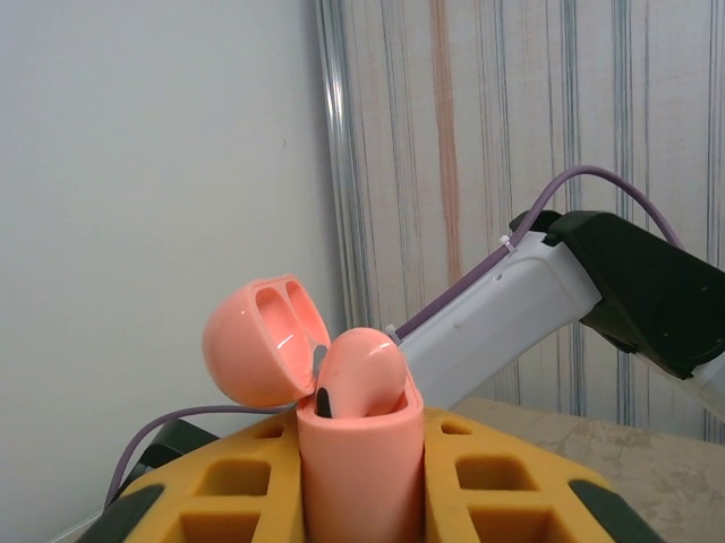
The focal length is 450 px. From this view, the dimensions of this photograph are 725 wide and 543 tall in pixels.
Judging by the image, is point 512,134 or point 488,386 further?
point 488,386

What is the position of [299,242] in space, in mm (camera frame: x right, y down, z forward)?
(-133, -65, 1002)

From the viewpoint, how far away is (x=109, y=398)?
2.244ft

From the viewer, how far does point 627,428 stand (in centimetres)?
67.9

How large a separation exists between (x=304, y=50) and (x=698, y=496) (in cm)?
103.8

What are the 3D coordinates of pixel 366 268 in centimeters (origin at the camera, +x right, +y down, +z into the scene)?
(1.8, -0.6, 103.8)

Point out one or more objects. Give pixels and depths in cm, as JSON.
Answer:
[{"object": "case", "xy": [357, 463], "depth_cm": 6.6}]

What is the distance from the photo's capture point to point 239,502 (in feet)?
0.203

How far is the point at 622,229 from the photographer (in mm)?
257

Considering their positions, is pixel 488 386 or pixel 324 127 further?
pixel 324 127

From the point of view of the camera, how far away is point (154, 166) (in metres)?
0.729

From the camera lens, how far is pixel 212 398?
2.723 feet

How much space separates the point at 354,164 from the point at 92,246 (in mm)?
558

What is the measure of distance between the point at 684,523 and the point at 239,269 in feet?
2.500

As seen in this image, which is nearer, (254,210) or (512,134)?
(512,134)

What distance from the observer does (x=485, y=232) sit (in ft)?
2.776

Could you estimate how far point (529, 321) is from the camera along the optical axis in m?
0.280

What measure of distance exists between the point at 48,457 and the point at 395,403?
744 mm
